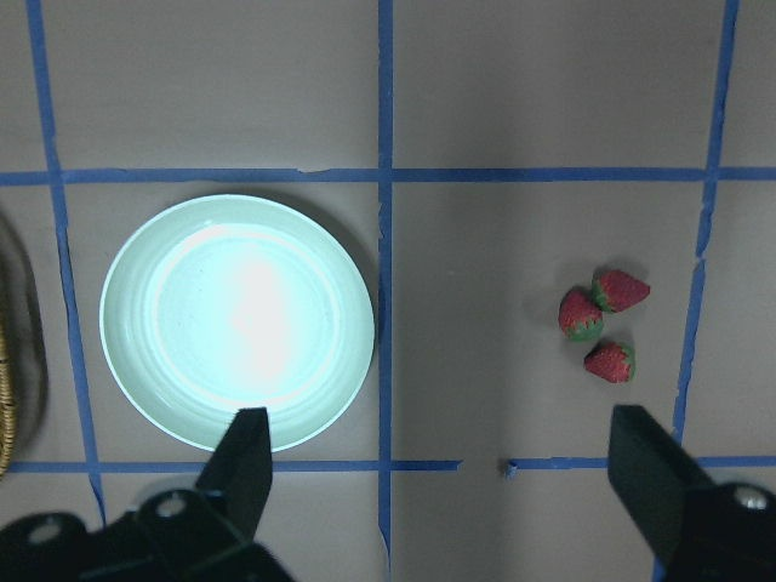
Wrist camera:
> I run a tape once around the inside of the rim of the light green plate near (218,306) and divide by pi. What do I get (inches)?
7.4
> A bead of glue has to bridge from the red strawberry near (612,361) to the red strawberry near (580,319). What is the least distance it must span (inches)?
0.8
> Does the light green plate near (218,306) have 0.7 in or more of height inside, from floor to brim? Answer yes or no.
no
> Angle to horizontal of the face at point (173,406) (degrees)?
18
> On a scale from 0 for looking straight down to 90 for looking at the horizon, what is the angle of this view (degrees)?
14
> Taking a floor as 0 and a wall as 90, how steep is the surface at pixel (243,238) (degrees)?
6
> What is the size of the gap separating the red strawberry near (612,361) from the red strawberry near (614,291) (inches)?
1.2
